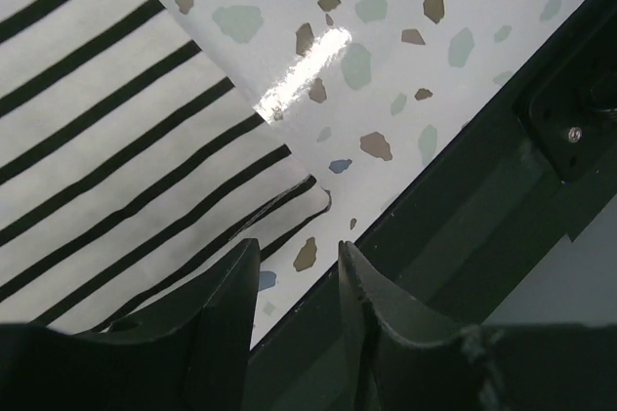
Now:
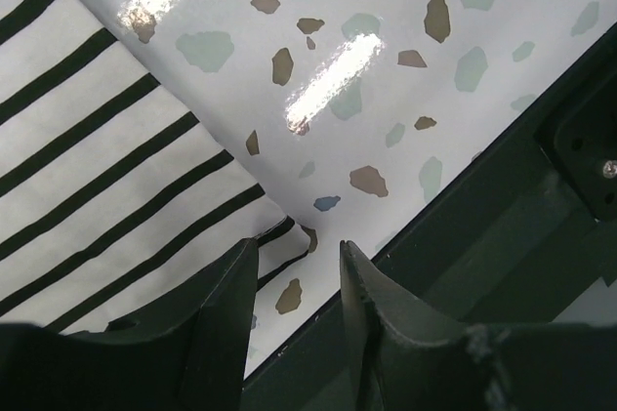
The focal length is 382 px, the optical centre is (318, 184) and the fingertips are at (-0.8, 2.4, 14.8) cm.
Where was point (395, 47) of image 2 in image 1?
[400, 26]
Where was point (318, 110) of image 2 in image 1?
[334, 80]
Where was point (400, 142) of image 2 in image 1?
[403, 110]
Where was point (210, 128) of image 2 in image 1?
[243, 92]
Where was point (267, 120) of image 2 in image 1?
[290, 88]
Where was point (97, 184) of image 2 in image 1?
[139, 144]
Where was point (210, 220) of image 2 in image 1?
[240, 179]
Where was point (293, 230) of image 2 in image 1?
[314, 189]
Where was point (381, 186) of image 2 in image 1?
[386, 151]
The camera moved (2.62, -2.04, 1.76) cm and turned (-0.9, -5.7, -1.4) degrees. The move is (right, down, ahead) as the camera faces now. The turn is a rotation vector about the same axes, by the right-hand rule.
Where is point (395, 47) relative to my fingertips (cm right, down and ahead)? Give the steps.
In image 1: (400, 26)
Lens distortion: small
Corrected for the turn = (400, 26) rotated by (0.9, 5.7, 1.4) degrees = (446, 17)
Disparity in x = 446 - 395 = 51 px
Pixels from centre = 446 - 318 = 128 px
Depth = (focal length * move right - pixels from centre * move ahead) / disparity = (382 * 2.62 - 128 * 1.76) / 51 = (1000.84 - 225.28) / 51 = 775.56 / 51 = 15.2 cm
Right of the camera = (x - centre x) * depth / focal length = (395 - 318) * 15.2 / 382 = 3.1 cm
Down from the camera = (y - centre y) * depth / focal length = (47 - 184) * 15.2 / 382 = -5.5 cm
From the fingertips = (right, down, depth) - fingertips = (3.1, -5.5, 15.2) - (-0.8, 2.4, 14.8) = (3.9, -7.9, 0.4) cm
If I closed now, would that point be between the fingertips? no
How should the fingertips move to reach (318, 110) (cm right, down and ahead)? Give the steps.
In image 1: (334, 80)
Lens distortion: small
Corrected for the turn = (334, 80) rotated by (0.9, 5.7, 1.4) degrees = (375, 73)
Disparity in x = 375 - 318 = 57 px
Pixels from centre = 375 - 318 = 57 px
Depth = (focal length * move right - pixels from centre * move ahead) / disparity = (382 * 2.62 - 57 * 1.76) / 57 = (1000.84 - 100.32) / 57 = 900.52 / 57 = 15.8 cm
Right of the camera = (x - centre x) * depth / focal length = (318 - 318) * 15.8 / 382 = 0.0 cm
Down from the camera = (y - centre y) * depth / focal length = (110 - 184) * 15.8 / 382 = -3.1 cm
From the fingertips = (right, down, depth) - fingertips = (0.0, -3.1, 15.8) - (-0.8, 2.4, 14.8) = (0.8, -5.5, 1.0) cm
If I closed now, would that point be between the fingertips? no
